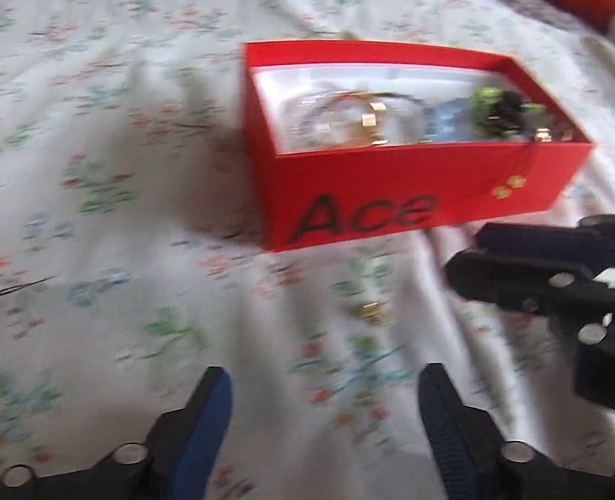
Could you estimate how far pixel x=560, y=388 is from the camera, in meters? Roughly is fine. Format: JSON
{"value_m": 0.15}
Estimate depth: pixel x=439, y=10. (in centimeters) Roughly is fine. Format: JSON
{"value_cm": 41}
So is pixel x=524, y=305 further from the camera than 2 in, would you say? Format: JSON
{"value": true}
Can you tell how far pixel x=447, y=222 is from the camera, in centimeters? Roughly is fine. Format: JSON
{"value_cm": 20}
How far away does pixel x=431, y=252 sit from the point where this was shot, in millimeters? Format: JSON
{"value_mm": 195}
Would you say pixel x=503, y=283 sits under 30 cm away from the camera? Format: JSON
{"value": true}
